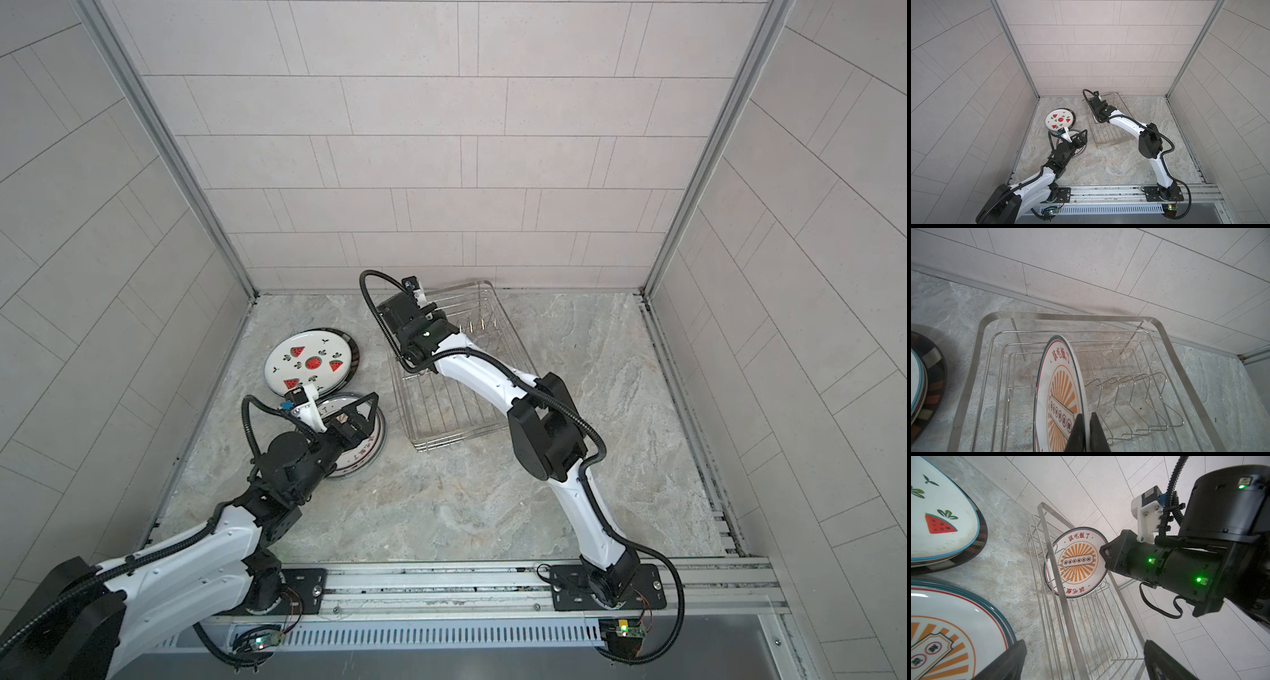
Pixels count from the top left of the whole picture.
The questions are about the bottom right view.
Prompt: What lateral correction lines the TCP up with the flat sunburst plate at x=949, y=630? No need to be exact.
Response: Roughly 15 centimetres to the left for the flat sunburst plate at x=949, y=630.

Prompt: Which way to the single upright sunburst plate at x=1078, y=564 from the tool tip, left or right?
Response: Should be left.

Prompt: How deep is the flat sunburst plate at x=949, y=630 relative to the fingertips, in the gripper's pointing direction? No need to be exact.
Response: About 4 centimetres.

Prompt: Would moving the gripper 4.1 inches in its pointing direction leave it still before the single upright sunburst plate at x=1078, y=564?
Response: yes

